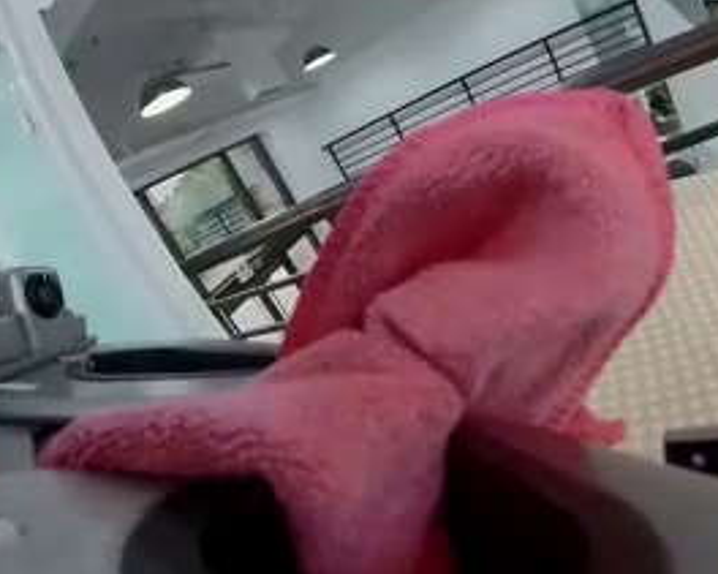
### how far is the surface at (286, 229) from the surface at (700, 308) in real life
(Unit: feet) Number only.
4.0

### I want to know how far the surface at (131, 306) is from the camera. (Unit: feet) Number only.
5.3

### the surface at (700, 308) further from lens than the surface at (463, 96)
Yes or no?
no

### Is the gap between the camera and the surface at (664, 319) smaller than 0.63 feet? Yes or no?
no

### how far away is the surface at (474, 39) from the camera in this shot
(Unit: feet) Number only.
18.5

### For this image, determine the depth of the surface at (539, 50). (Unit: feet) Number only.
18.0

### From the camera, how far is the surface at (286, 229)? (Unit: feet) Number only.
4.6

